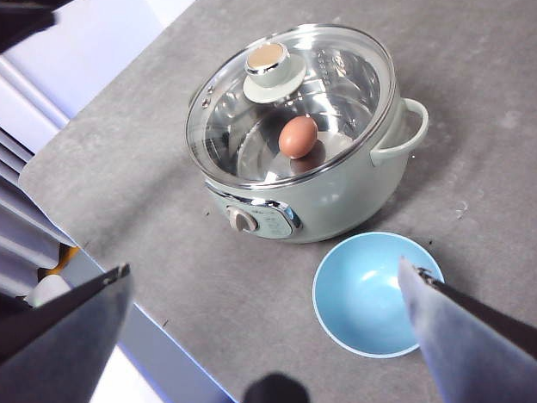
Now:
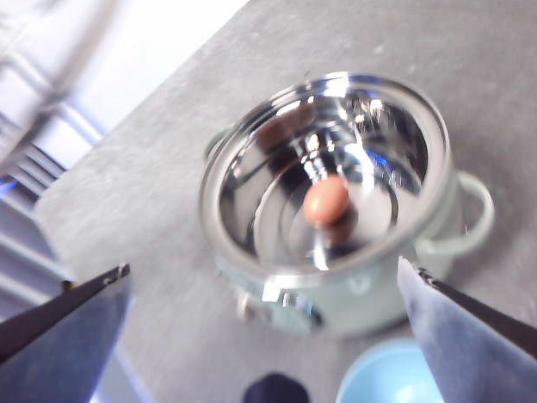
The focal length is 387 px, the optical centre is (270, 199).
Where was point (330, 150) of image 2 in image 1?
[301, 100]
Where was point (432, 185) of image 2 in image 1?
[381, 106]
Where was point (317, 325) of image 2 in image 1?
[297, 227]
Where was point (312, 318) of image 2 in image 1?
[292, 220]
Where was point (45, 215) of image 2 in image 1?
[30, 184]
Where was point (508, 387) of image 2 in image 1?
on the gripper
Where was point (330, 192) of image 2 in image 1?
[301, 128]
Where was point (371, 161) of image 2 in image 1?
[334, 109]
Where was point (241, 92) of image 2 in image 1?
[214, 62]
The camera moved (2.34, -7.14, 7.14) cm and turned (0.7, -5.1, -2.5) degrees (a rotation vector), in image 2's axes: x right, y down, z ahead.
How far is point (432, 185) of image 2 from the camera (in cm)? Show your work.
Same point in image 1: (381, 106)
Lens distortion: small
Without the rotation = (381, 106) rotated by (-0.7, 5.1, 2.5) degrees = (423, 114)
Parallax in y = 114 - 185 = -71 px
Pixels from centre = 114 - 199 = -85 px
Depth = (focal length * move down - pixels from centre * move ahead) / parallax = (387 * (-7.14) - (-85) * 7.14) / (-71) = (-2763.18 - (-606.9)) / (-71) = -2156.28 / (-71) = 30.4 cm
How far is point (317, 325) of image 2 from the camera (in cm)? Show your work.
Same point in image 1: (297, 227)
Lens distortion: small
Without the rotation = (297, 227) rotated by (-0.7, 5.1, 2.5) degrees = (331, 234)
Parallax in y = 234 - 325 = -91 px
Pixels from centre = 234 - 199 = 35 px
Depth = (focal length * move down - pixels from centre * move ahead) / parallax = (387 * (-7.14) - 35 * 7.14) / (-91) = (-2763.18 - 249.9) / (-91) = -3013.08 / (-91) = 33.1 cm
